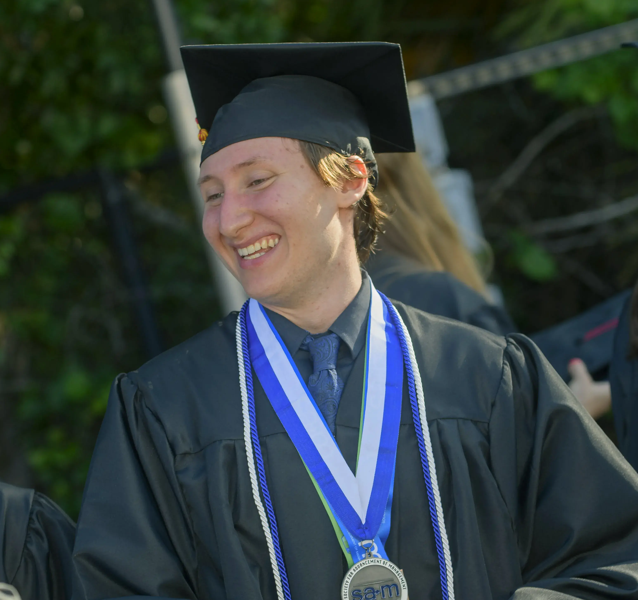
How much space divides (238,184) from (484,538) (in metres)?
0.94

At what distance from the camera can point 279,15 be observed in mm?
12021

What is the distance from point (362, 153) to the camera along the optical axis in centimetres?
430

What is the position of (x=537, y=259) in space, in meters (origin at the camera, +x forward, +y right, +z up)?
(10.79, 1.31, 0.25)

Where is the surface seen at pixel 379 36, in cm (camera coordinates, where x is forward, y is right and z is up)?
(1206, 40, 176)

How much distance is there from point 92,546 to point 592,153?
8737 mm

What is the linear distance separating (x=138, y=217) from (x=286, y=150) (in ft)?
21.6

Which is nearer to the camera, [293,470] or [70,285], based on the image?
[293,470]

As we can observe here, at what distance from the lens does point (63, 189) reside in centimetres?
986

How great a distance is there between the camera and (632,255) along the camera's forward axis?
37.1 ft

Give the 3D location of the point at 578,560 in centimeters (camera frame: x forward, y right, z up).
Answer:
(379, 55, -55)

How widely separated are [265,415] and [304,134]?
0.64 metres

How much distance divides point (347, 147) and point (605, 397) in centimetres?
216

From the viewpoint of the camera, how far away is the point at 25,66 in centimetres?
1022

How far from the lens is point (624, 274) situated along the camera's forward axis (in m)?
11.3

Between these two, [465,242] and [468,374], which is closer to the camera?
[468,374]

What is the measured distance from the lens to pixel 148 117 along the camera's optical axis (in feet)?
35.5

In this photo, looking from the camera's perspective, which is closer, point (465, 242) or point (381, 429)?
point (381, 429)

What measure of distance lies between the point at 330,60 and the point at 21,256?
6.53 m

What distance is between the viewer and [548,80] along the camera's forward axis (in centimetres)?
1014

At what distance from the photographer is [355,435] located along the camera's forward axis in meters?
3.81
